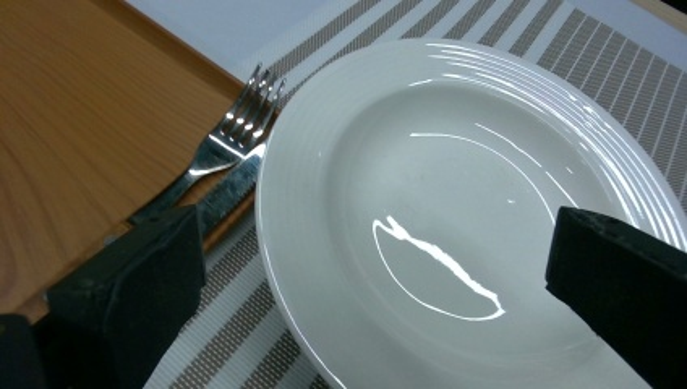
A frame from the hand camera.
Say whether the white plate near x=477, y=211 is located less than 100 mm from the camera that shot this. Format: JSON

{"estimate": false}

So how far away from us is the surface at x=127, y=363 in this picture (millimetres)? Format: JSON

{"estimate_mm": 57}

What is the distance between the camera and the surface at x=601, y=41 (millimetres)? Format: JSON

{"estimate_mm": 291}

Say which is more distant from the camera: the surface at x=405, y=33 or the surface at x=179, y=188. Format: JSON

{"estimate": "surface at x=405, y=33"}

Estimate the distance that separates the white plate near x=477, y=211 and the surface at x=179, y=188. (in millimetres) Format: JSON

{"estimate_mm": 155}

which of the surface at x=190, y=39 and the surface at x=206, y=133 does the camera see from farther away
Format: JSON

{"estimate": "surface at x=190, y=39"}

